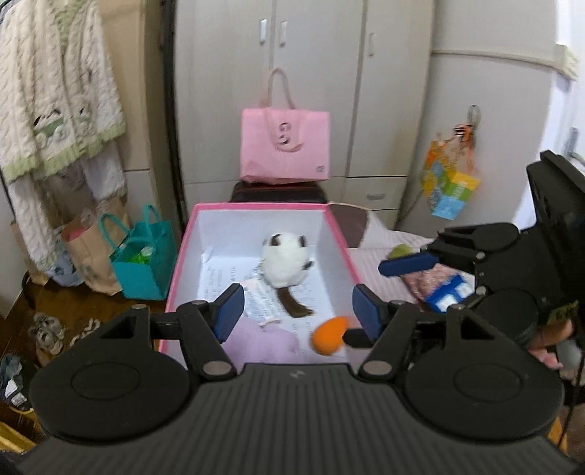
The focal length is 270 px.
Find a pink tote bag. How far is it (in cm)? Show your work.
Pixel: (285, 145)
Edges: (241, 125), (330, 127)
Span in the image = √((330 − 241)² + (127 − 125)²) = 89 px
Physical span ≈ 31.0 cm
Depth = focal length × physical span / span in the image = 270 × 31.0 / 89 = 94.0 cm
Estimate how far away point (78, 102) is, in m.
0.608
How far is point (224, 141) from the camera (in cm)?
95.8
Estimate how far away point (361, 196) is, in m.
1.244
